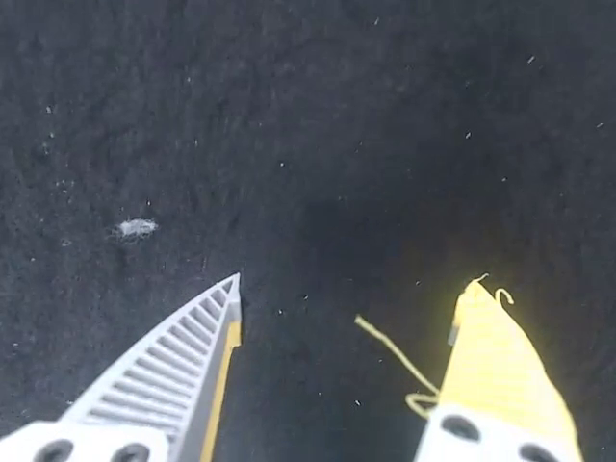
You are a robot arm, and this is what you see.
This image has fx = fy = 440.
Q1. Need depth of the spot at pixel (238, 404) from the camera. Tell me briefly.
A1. 18.7 cm.

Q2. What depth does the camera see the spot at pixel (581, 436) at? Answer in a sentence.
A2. Its depth is about 20.8 cm.

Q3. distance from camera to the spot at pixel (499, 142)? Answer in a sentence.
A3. Its depth is about 19.4 cm.

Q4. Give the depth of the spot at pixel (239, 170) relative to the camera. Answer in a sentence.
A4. The spot at pixel (239, 170) sits about 17.9 cm away.

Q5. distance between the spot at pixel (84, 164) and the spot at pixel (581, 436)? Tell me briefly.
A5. 25.6 cm or so.

